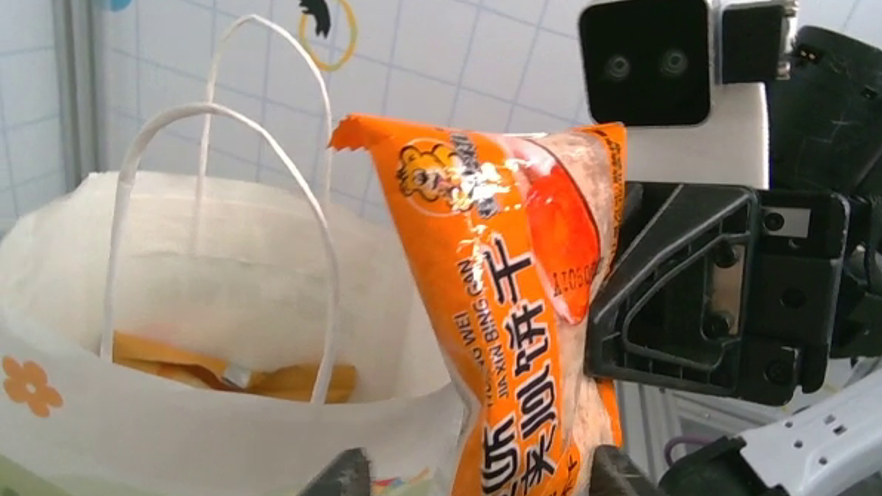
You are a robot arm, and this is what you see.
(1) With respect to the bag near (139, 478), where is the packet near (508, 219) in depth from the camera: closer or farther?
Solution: Closer.
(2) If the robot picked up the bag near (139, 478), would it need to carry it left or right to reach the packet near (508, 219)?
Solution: Right.
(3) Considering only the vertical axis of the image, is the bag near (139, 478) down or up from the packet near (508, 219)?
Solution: Down.
